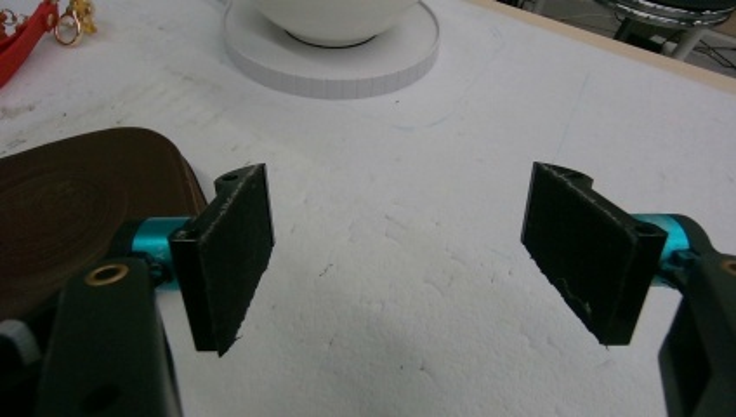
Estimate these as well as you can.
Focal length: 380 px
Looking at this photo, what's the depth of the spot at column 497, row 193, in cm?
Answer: approx. 20.8 cm
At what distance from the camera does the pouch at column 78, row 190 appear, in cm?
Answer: approx. 15.7 cm
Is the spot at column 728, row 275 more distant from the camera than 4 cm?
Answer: yes
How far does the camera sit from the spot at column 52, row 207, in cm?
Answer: approx. 15.1 cm
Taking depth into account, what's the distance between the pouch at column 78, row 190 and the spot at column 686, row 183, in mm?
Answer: approx. 318 mm
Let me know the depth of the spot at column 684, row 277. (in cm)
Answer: approx. 7.2 cm
